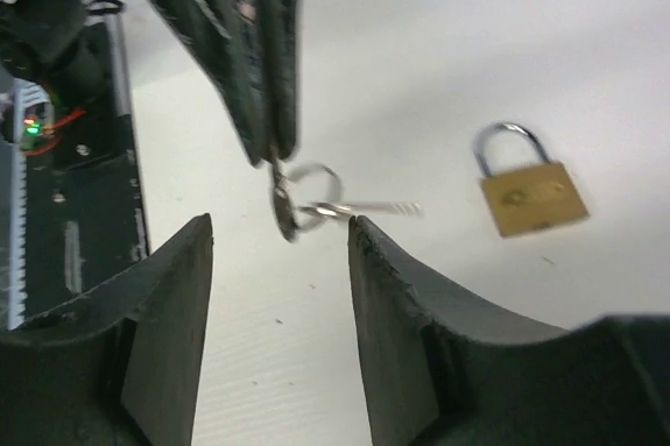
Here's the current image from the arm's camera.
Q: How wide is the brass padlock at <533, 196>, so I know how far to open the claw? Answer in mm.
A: 67 mm.
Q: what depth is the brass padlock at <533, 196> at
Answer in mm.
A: 395 mm.
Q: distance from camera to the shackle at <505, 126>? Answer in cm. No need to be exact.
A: 45 cm.
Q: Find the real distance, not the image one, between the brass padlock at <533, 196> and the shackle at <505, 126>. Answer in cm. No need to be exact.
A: 8 cm.
